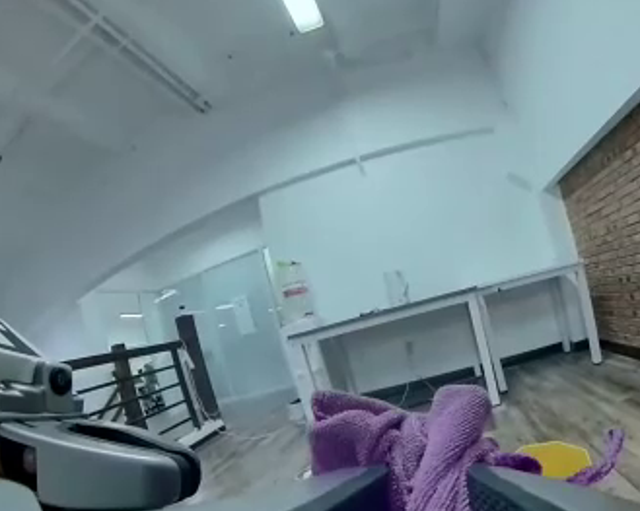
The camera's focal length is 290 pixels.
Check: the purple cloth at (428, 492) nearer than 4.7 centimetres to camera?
No

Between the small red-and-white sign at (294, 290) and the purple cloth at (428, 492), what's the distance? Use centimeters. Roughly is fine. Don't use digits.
Two hundred thirty-three centimetres

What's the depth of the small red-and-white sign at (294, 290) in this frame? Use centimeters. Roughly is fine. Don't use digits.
Two hundred thirty-eight centimetres

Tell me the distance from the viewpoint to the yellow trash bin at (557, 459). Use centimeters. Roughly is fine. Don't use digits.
Forty-three centimetres

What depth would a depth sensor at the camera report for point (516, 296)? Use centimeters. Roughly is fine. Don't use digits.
One hundred ninety-four centimetres

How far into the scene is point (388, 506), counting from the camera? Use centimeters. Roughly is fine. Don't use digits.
Eight centimetres

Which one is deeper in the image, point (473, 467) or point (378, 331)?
Point (378, 331)

